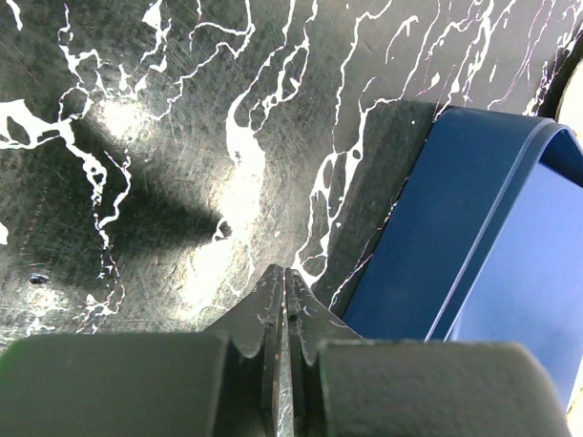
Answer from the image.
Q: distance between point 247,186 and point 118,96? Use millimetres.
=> 59 mm.
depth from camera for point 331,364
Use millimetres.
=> 33 mm.
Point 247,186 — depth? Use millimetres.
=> 157 mm.
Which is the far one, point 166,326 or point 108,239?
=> Point 166,326.
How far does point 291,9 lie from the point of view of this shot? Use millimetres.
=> 141 mm.
